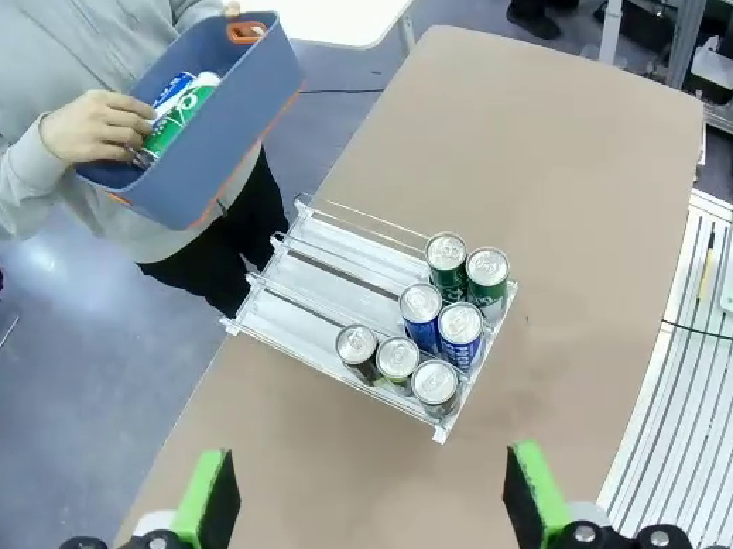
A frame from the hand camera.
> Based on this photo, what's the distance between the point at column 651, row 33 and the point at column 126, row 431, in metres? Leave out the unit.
2.95
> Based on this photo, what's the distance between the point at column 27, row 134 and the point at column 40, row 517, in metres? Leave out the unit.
1.84
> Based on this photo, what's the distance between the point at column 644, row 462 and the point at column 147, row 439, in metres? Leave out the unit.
1.63
